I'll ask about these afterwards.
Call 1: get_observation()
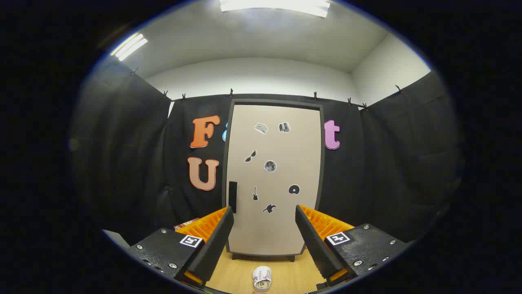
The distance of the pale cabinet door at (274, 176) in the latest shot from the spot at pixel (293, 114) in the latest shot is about 0.272 m.
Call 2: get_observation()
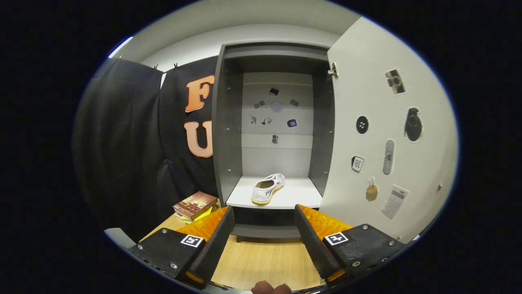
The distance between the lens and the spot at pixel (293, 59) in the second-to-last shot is 1.563 m.
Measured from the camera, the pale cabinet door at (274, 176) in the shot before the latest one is 0.462 m away.
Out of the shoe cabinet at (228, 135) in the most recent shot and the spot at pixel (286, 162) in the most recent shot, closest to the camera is the shoe cabinet at (228, 135) in the most recent shot.
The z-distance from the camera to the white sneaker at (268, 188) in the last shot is 0.431 m.
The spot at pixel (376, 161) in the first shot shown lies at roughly 0.806 m from the camera.
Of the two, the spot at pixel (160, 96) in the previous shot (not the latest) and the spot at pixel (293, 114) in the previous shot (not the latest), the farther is the spot at pixel (160, 96) in the previous shot (not the latest).
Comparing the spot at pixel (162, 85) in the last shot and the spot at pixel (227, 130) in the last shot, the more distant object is the spot at pixel (162, 85) in the last shot.
